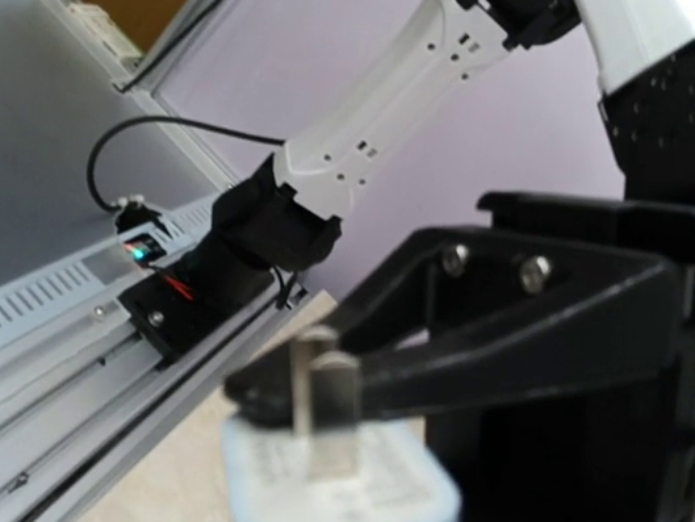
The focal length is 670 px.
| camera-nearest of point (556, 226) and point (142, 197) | point (556, 226) |
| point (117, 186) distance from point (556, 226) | 55 centimeters |
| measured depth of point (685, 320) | 12 centimeters |
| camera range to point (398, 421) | 10 centimeters |
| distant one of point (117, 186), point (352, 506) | point (117, 186) |
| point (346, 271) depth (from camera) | 79 centimeters |
